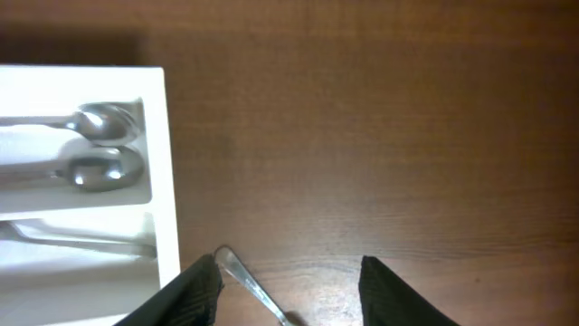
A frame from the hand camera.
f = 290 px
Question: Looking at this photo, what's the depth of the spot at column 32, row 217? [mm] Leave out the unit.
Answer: 262

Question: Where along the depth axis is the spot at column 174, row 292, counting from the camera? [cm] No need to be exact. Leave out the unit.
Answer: 7

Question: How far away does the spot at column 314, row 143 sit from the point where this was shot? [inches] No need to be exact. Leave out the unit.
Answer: 13

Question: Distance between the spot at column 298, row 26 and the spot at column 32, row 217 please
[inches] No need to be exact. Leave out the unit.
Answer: 12

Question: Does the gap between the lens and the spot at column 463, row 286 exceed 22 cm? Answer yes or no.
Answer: yes

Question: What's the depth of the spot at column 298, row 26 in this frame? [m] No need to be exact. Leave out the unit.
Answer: 0.30

